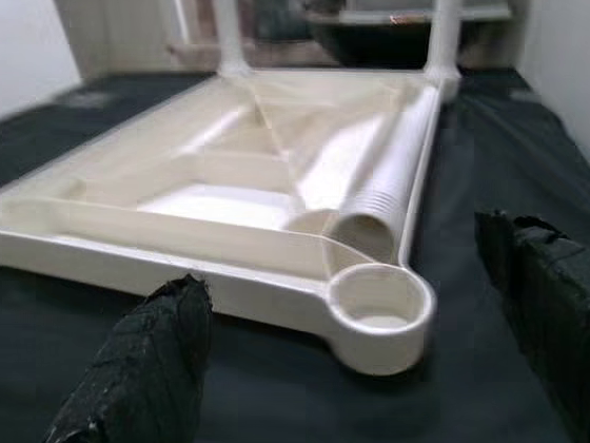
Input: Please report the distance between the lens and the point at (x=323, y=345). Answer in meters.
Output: 0.236 m.
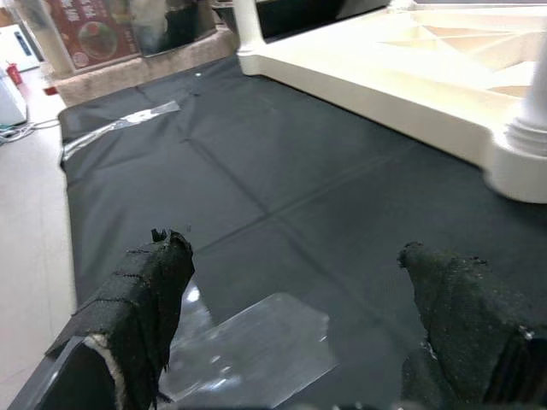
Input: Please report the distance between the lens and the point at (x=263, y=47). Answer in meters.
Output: 0.594 m.
